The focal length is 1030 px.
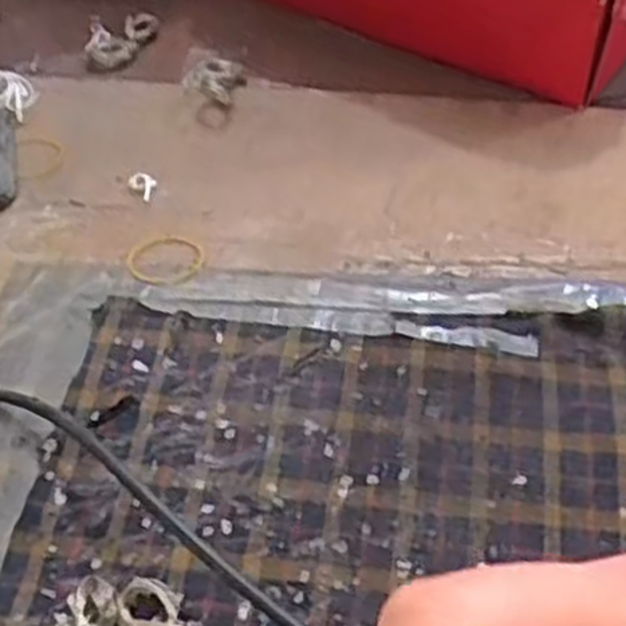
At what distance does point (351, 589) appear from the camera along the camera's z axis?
12.58 inches

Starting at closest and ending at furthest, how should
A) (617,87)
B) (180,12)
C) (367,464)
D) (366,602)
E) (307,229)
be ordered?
(366,602) < (367,464) < (307,229) < (617,87) < (180,12)

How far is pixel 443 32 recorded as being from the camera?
1.602ft

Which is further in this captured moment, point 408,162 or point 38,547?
point 408,162

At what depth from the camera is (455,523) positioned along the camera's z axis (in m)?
0.33

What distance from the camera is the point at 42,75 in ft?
1.66

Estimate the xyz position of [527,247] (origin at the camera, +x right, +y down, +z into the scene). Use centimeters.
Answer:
(8.6, -2.6, 42.0)

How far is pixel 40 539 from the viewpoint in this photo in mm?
335

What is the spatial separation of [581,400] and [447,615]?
228mm

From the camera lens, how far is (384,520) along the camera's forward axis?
0.34m

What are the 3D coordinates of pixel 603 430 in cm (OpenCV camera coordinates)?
(10.0, 4.1, 35.6)

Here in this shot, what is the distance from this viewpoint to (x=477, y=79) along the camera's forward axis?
486 millimetres

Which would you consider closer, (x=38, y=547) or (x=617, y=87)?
(x=38, y=547)

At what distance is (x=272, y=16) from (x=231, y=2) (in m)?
0.03

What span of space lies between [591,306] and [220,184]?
0.538 feet

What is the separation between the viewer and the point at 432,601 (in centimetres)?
15.4

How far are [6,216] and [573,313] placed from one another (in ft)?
0.79

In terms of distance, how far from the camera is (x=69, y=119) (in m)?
0.49

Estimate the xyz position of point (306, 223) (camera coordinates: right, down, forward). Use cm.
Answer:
(-0.3, -3.7, 43.4)

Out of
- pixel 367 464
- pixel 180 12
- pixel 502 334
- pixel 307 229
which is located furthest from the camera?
pixel 180 12

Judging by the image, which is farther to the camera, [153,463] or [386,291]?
[386,291]

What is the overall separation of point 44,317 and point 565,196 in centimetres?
22.1

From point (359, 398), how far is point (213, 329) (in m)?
0.06
